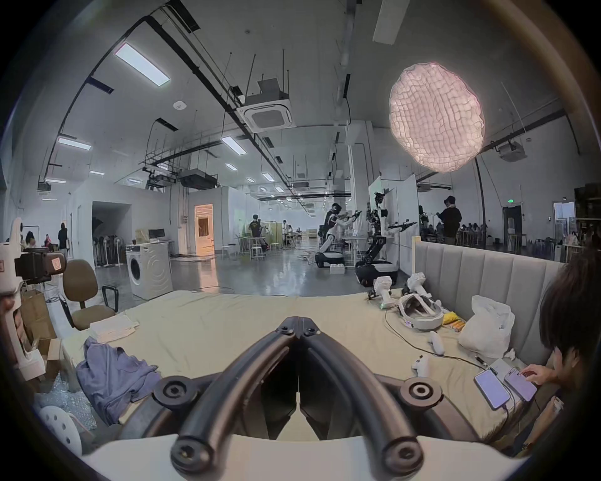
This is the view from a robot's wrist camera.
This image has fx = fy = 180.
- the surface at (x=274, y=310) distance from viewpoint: 1010 millimeters
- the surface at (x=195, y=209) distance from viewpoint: 7081 millimeters
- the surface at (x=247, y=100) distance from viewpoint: 2619 millimeters
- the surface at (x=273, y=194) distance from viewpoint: 8008 millimeters
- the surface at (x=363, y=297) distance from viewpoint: 1119 millimeters
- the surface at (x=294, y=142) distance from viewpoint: 7217 millimeters
